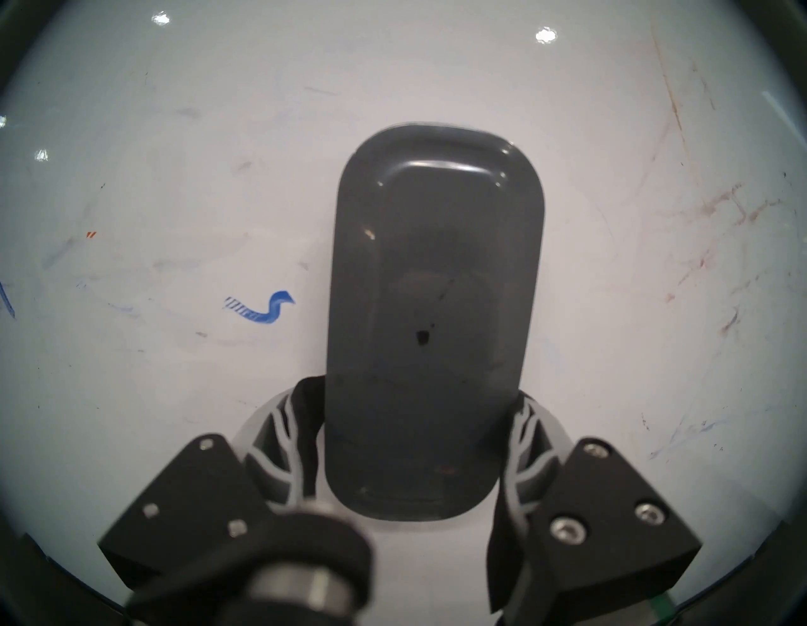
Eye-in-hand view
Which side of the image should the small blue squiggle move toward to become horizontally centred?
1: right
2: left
1
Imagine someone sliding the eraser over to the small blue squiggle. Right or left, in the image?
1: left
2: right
1
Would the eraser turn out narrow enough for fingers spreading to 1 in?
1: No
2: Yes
1
